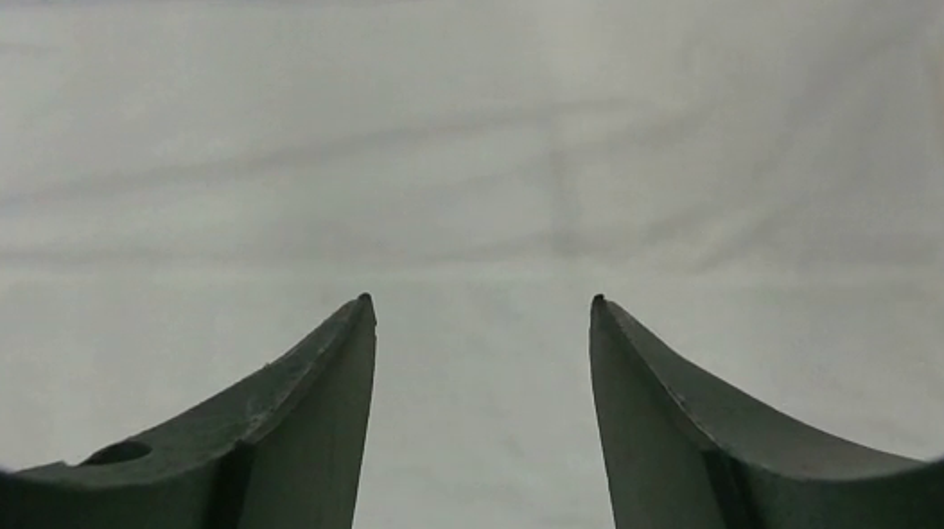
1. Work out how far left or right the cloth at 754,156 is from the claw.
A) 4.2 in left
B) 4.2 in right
B)
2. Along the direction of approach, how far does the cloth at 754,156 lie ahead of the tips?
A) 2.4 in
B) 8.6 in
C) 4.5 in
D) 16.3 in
C)
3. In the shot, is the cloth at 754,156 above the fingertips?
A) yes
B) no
A)
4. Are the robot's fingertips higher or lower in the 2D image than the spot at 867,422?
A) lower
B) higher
B)
